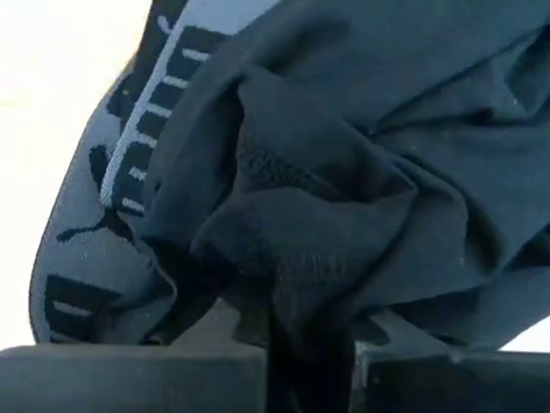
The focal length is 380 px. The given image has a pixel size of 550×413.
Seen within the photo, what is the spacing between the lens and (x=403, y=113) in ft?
0.380

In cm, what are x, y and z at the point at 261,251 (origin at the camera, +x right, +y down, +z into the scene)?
(-0.3, 1.1, 9.1)

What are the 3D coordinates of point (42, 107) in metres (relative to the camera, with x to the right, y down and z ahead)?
(-0.078, -0.033, 0.119)

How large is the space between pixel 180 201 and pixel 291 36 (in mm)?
55

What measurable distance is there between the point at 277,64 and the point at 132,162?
51 mm

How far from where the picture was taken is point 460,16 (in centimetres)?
11.7

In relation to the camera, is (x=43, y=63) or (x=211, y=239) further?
(x=43, y=63)

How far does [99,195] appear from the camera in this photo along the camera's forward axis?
10.9 centimetres

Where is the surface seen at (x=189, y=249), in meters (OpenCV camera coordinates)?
(-0.024, 0.012, 0.105)

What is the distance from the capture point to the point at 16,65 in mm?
119

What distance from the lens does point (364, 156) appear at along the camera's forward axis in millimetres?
102

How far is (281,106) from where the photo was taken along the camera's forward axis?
0.101m

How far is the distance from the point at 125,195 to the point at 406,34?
95 mm

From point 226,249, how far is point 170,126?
41mm

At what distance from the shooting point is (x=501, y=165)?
11.9cm

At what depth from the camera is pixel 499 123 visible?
123mm

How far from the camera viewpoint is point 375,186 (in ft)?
0.338

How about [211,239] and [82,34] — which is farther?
[82,34]

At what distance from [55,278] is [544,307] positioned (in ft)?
0.506
